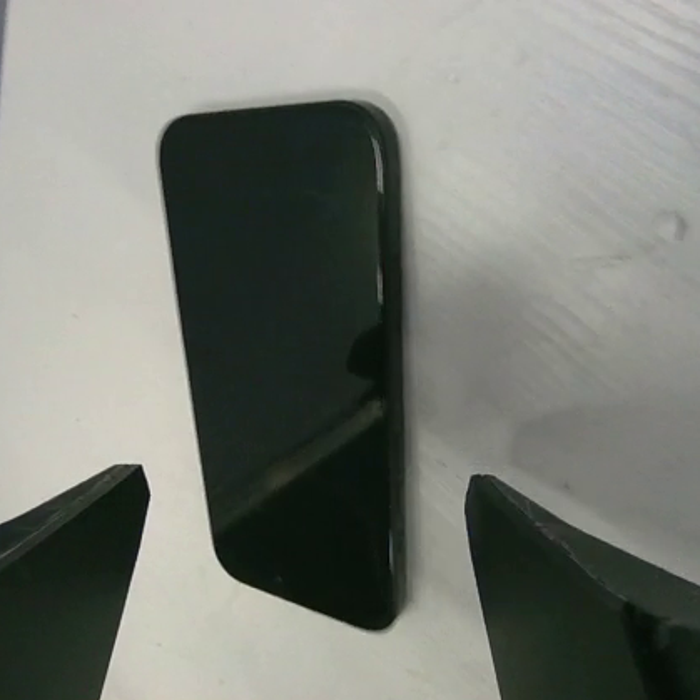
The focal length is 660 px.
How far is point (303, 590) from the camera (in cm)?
21.6
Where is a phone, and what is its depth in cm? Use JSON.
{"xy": [283, 192], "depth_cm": 16.3}
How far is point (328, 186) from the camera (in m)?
0.155
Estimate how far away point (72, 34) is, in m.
0.189
